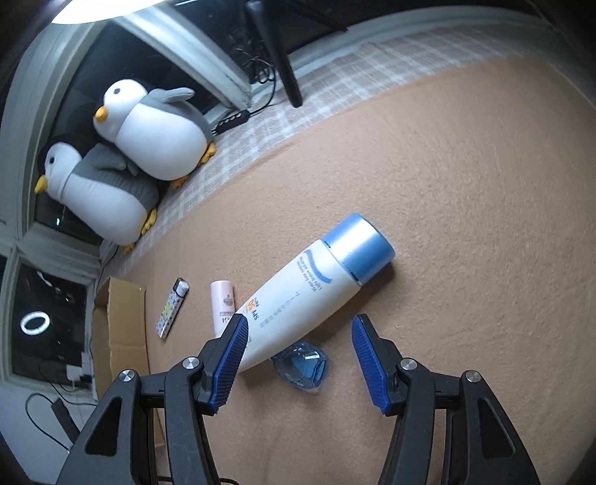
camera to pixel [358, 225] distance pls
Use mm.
About 131 mm from the camera.
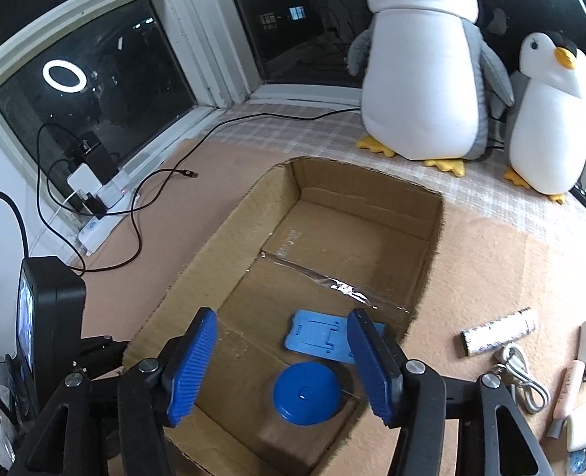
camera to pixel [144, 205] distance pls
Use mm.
About 396 mm from the camera.
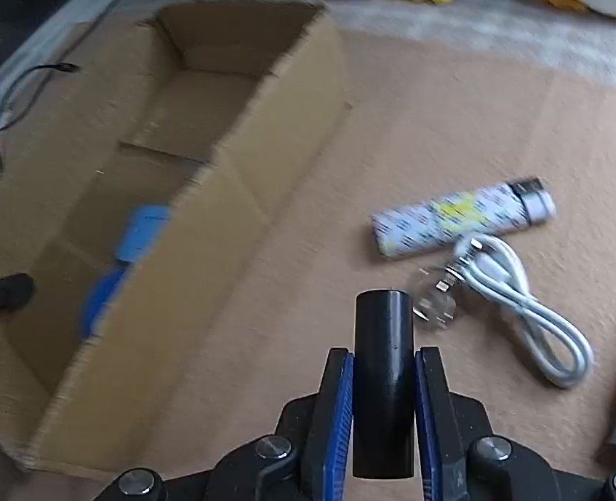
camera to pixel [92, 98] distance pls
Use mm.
About 280 mm from the camera.
